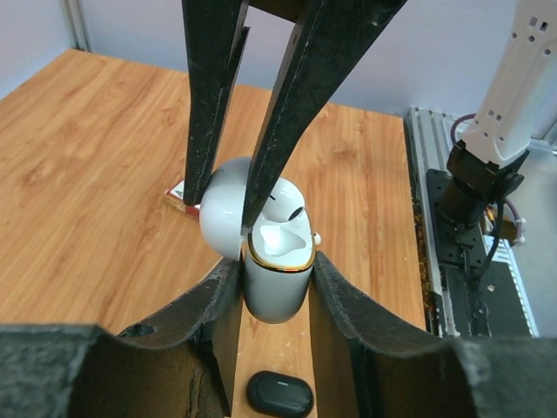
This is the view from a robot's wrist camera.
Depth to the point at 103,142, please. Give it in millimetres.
Roughly 596 mm.
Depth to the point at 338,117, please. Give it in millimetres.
Roughly 740 mm.
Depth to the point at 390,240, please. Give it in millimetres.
Roughly 538 mm.
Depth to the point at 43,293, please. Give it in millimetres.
Roughly 414 mm.
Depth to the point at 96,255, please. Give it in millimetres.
Roughly 456 mm.
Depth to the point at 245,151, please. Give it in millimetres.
Roughly 628 mm.
